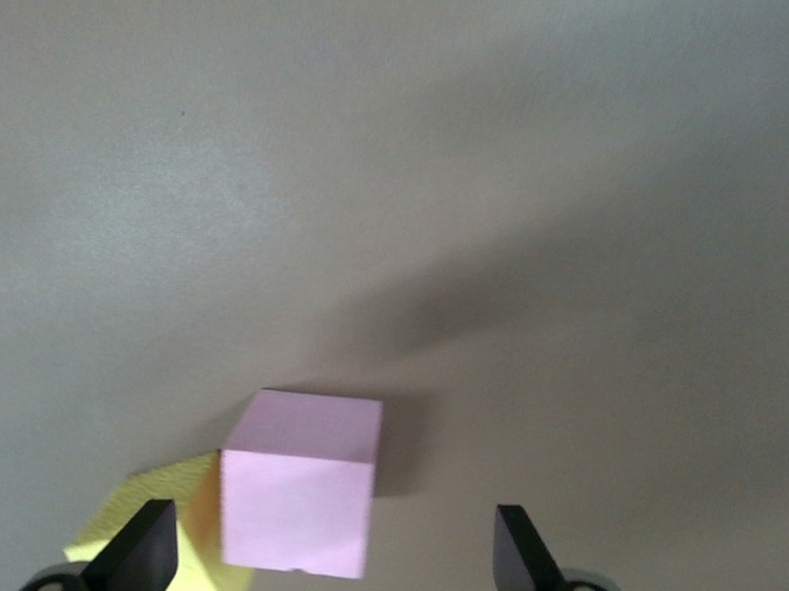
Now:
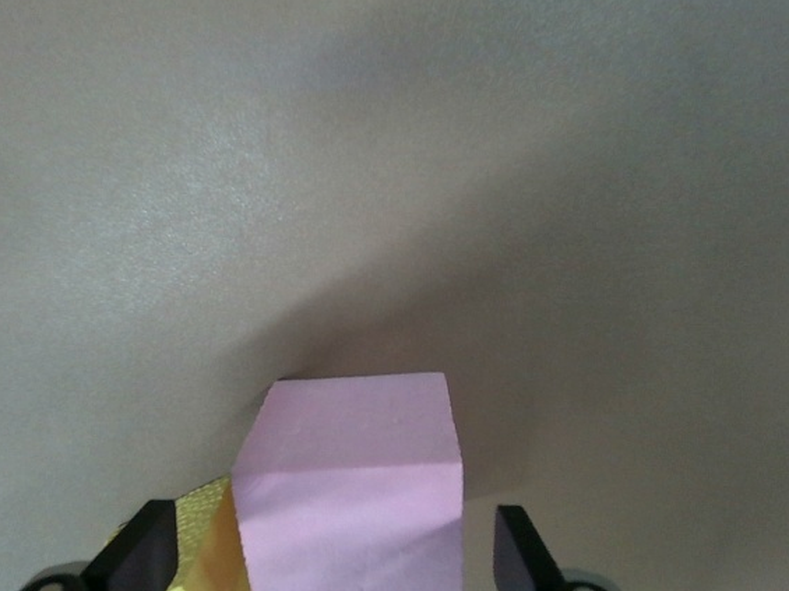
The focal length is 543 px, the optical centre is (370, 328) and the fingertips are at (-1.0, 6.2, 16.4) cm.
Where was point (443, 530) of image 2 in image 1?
[356, 507]
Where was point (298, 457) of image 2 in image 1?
[270, 445]
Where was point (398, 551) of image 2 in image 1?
[325, 517]
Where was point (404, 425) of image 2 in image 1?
[344, 434]
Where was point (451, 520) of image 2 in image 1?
[362, 501]
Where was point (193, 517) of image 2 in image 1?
[187, 477]
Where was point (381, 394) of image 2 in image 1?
[334, 410]
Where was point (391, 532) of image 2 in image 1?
[322, 504]
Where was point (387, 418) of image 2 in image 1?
[334, 427]
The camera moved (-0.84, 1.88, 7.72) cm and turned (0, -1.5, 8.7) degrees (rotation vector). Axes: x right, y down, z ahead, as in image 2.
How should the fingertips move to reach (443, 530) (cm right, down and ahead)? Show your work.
In image 1: (356, 507)
Lens distortion: small
Without the rotation = (356, 507) rotated by (0, 1.5, -8.7) degrees = (397, 506)
Disparity in x = 397 − 443 = -46 px
Pixels from centre = 397 − 370 = 27 px
Depth = (focal length × move right − pixels from centre × move ahead) / disparity = (543 × (-0.84) − 27 × 7.72) / (-46) = (-456.12 − 208.44) / (-46) = -664.56 / (-46) = 14.4 cm
Right of the camera = (x − centre x) × depth / focal length = (443 − 370) × 14.4 / 543 = 1.9 cm
Down from the camera = (y − centre y) × depth / focal length = (530 − 328) × 14.4 / 543 = 5.4 cm
From the fingertips = (right, down, depth) − fingertips = (1.9, 5.4, 14.4) − (-1.0, 6.2, 16.4) = (2.9, -0.8, -2.0) cm
Would closing now pinch that exact spot? maybe
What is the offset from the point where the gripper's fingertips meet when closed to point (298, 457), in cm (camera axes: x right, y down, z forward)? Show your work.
In image 1: (270, 445)
Lens distortion: small
Without the rotation = (270, 445) rotated by (0, 1.5, -8.7) degrees = (303, 457)
Disparity in x = 303 − 298 = 5 px, too small to triangulate
Estimated depth ≈ 15.1 cm
Right of the camera = (x − centre x) × depth / focal length = (298 − 370) × 15.1 / 543 = -2.0 cm
Down from the camera = (y − centre y) × depth / focal length = (457 − 328) × 15.1 / 543 = 3.6 cm
From the fingertips = (right, down, depth) − fingertips = (-2.0, 3.6, 15.1) − (-1.0, 6.2, 16.4) = (-1.0, -2.6, -1.3) cm
Would closing now pinch that exact spot? no
